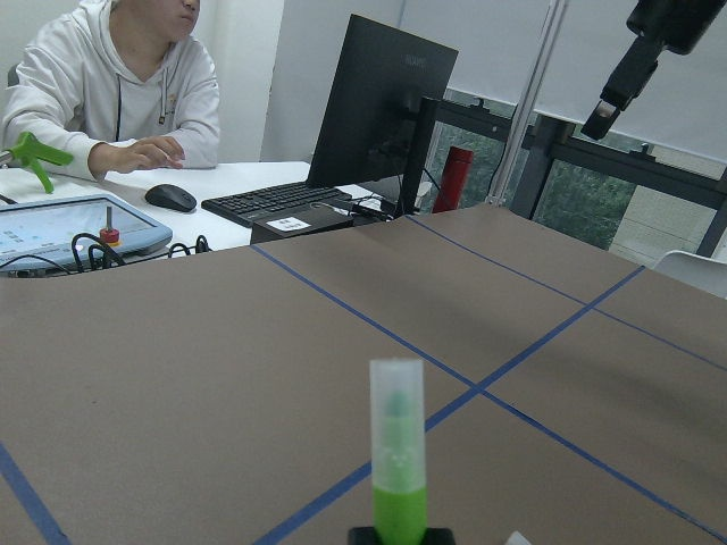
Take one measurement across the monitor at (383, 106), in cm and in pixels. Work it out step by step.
True size ≈ 31.3 cm
Edge pixels: (362, 182), (404, 32)
Apparent size = sqrt((404 - 362)^2 + (182 - 32)^2) = 156 px
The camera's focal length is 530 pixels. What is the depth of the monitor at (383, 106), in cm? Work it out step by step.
Depth = focal length * true size / apparent size = 530 * 31.3 / 156 = 106.3 cm
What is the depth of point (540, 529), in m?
0.414
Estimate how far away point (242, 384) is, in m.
0.491
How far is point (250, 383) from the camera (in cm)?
49.6
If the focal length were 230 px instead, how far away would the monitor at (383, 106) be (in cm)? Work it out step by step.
Depth = focal length * true size / apparent size = 230 * 31.3 / 156 = 46.1 cm
